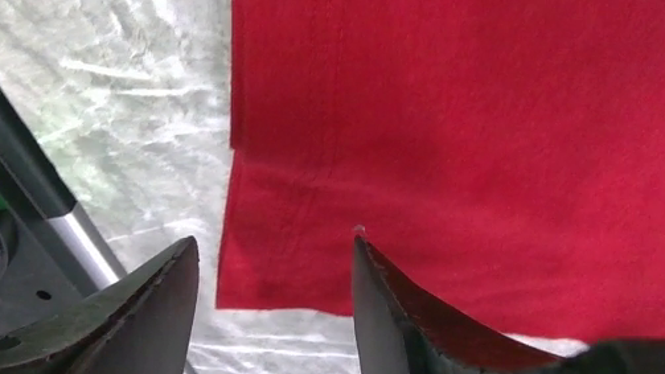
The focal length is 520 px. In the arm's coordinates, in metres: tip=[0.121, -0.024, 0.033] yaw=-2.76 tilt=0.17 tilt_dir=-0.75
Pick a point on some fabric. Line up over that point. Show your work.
Fabric: pixel (469, 48)
Spot straight below the gripper: (280, 191)
Gap right in the image ≈ 0.050 m
Gap up in the image ≈ 0.050 m
Image right, in the arm's axes = (cos(yaw), sin(yaw)) = (cos(-2.76), sin(-2.76)) = (-0.928, -0.372)
Image up, in the arm's axes = (-sin(yaw), cos(yaw)) = (0.372, -0.928)
Move = gap right · image right + gap up · image up = 0.050 · (-0.928, -0.372) + 0.050 · (0.372, -0.928) = (-0.028, -0.065) m
Target = tip + move = (0.121, -0.024) + (-0.028, -0.065) = (0.093, -0.089) m
Distance to move = √((-0.028)² + (-0.065)²) = 0.071 m
Lined up to begin with (within 0.02 m)? 0.071 ≥ 0.02, so no
